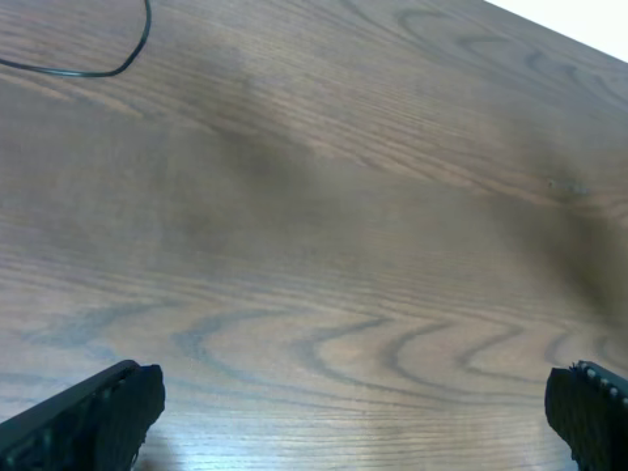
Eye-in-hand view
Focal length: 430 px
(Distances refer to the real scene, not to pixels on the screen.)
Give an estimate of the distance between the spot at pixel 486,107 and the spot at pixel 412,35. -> Roughly 14.9 centimeters
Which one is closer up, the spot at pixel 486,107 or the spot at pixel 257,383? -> The spot at pixel 257,383
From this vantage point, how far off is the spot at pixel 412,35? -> Roughly 59.4 centimeters
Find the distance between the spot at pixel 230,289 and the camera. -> Roughly 42.8 centimeters
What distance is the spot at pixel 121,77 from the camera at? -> Roughly 45.0 centimeters
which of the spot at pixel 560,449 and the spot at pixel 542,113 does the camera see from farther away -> The spot at pixel 542,113
